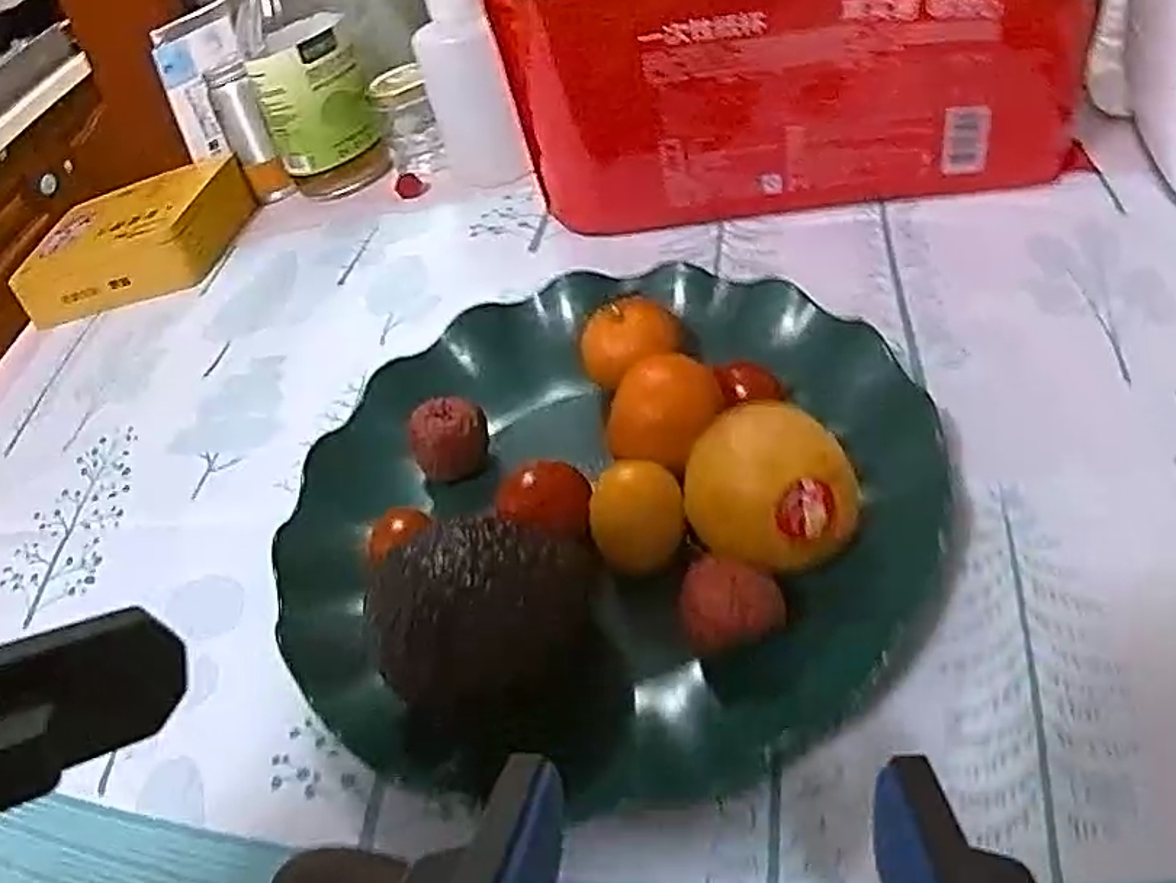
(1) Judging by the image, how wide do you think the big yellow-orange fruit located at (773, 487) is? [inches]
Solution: 2.2
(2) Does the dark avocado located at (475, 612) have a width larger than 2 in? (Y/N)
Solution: Y
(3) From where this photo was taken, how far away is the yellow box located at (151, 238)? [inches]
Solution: 18.1
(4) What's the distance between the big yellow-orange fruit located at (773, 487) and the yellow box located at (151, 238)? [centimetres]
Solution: 46.3
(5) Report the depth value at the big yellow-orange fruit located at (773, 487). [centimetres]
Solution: 26.1
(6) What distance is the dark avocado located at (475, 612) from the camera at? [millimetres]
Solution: 239
